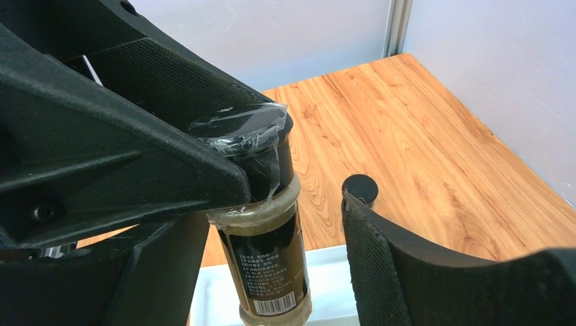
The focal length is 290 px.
Ranking pixel (372,243) and pixel (488,102) by depth, the farther comes out as pixel (488,102).
Along the camera's viewing axis, pixel (238,176) is 9.1cm out.
The nearer to the camera, of pixel (528,223) and pixel (143,284), is pixel (143,284).
The image puts pixel (186,281) at a depth of 11.5cm.
Pixel (490,47) lies at roughly 45.2cm from the camera.
Pixel (238,176) lies at a distance from pixel (143,284) of about 4.0cm.
Pixel (488,102) lies at a distance from pixel (528,223) of about 20.6cm.
